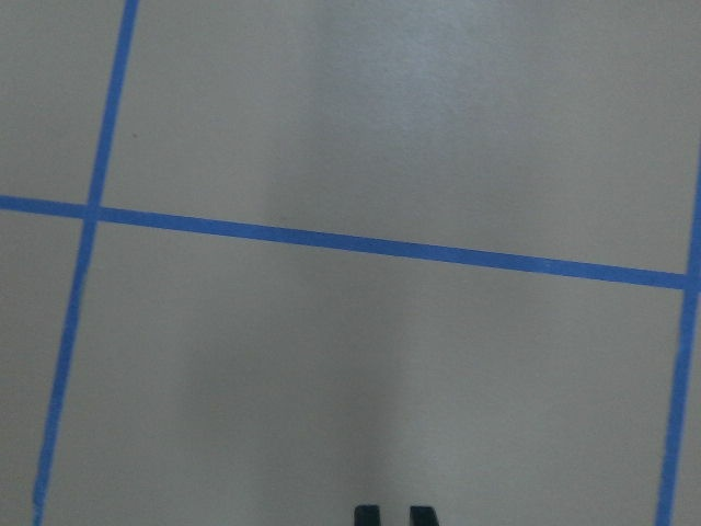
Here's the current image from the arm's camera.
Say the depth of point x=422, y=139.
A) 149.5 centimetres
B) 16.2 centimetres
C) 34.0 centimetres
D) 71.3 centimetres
C
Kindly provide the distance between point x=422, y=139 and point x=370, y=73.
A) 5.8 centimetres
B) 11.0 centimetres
A
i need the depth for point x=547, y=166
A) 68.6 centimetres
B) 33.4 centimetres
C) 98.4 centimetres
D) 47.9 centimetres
B
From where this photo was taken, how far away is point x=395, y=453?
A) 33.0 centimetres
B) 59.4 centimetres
A
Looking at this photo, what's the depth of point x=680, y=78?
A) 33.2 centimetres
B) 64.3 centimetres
A
